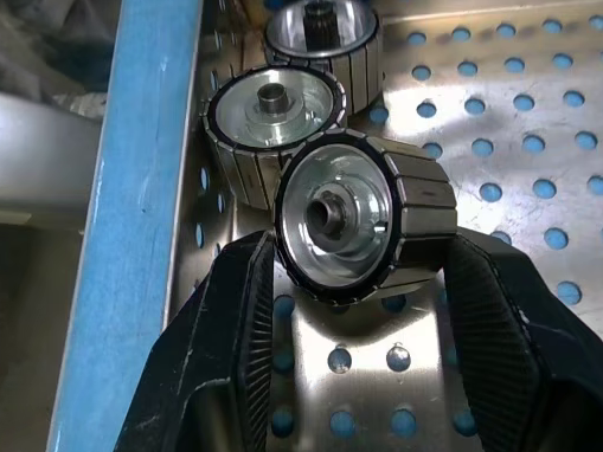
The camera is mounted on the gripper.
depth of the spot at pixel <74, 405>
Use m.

0.113m.

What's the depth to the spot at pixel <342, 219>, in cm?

10.1cm.

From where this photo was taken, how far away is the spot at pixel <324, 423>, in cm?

11.0cm.

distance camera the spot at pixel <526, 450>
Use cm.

6.6cm.

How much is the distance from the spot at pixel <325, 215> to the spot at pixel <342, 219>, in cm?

0.5cm.

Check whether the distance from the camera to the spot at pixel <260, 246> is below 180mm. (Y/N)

Y.

